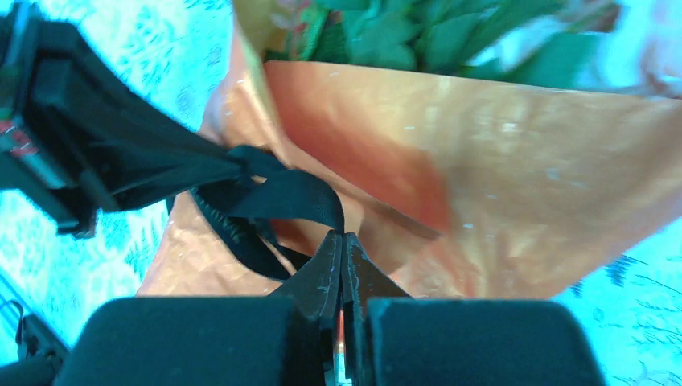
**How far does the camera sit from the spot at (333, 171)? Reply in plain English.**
The z-distance from the camera to the spot at (333, 171) is 21.7 cm.

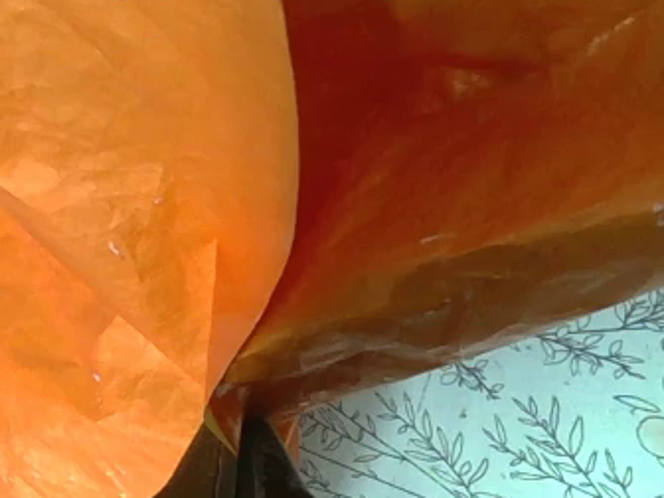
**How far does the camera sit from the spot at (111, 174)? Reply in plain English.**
The z-distance from the camera to the spot at (111, 174) is 14.1 cm.

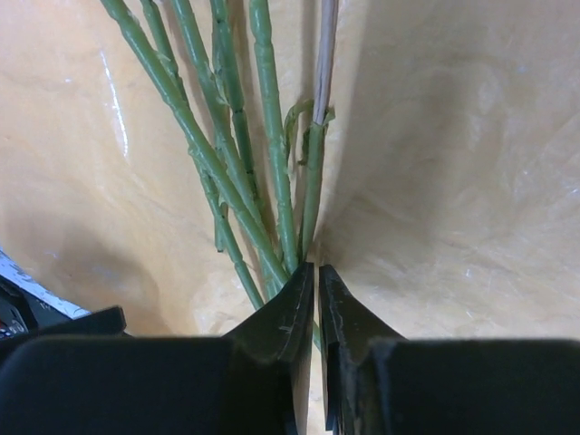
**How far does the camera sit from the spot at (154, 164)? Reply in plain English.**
The z-distance from the camera to the spot at (154, 164) is 17.1 cm.

